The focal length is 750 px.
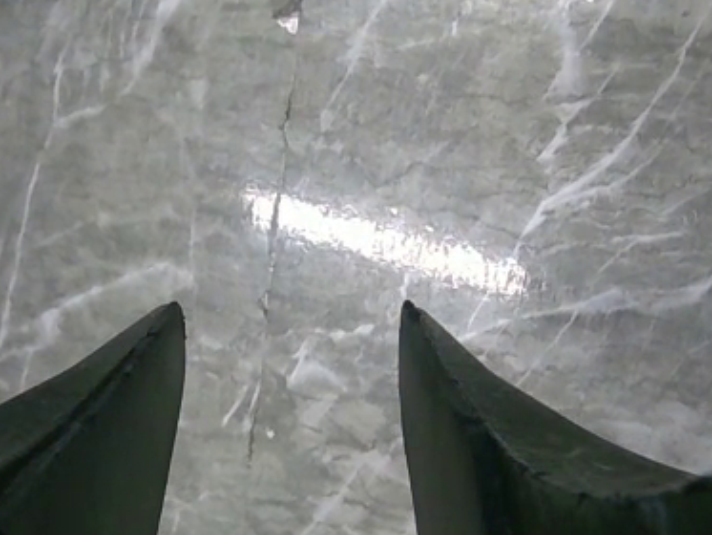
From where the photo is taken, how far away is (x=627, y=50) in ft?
0.683

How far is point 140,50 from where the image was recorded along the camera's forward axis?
0.278 m

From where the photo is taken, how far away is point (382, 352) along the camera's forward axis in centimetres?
26.9

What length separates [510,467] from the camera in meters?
0.073

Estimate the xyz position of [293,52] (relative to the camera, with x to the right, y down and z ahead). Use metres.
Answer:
(-0.021, -0.073, 0.251)

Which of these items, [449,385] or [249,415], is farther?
[249,415]

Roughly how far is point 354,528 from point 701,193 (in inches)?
6.98

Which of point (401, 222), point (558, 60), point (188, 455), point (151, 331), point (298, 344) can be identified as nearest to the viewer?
point (151, 331)

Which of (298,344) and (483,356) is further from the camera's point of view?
(298,344)

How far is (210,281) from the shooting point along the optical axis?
29.4 centimetres

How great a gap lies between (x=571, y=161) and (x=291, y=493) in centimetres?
17.3

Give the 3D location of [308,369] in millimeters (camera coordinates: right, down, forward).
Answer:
(-18, 38, 285)

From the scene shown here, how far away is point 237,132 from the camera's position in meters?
0.269

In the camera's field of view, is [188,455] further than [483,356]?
Yes

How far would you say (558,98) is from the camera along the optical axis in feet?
0.720

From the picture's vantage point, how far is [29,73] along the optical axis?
0.305m

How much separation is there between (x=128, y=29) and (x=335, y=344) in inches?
5.61

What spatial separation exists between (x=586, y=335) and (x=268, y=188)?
119 millimetres

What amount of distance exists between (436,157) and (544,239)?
0.139ft

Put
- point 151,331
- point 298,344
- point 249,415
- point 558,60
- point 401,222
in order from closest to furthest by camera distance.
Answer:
point 151,331, point 558,60, point 401,222, point 298,344, point 249,415

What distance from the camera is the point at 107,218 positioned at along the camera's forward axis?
0.308m

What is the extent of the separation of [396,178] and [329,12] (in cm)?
5.9

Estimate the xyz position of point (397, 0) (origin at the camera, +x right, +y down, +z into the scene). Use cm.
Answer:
(1.3, -8.3, 23.1)
